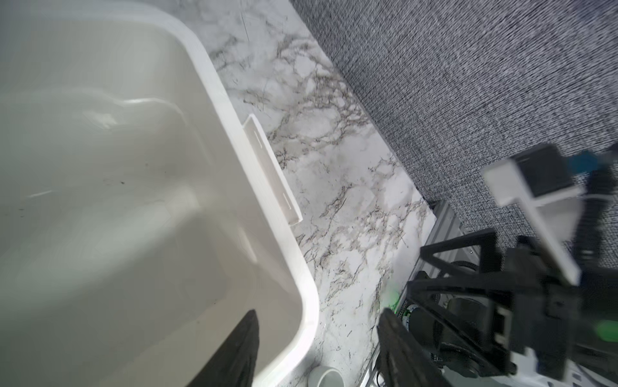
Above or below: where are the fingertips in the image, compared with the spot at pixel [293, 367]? Above
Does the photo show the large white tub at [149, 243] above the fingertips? Yes
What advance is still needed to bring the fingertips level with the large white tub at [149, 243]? 13.9 cm
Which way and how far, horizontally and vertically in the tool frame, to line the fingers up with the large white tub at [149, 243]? Left by 19.0 cm, down by 6.5 cm
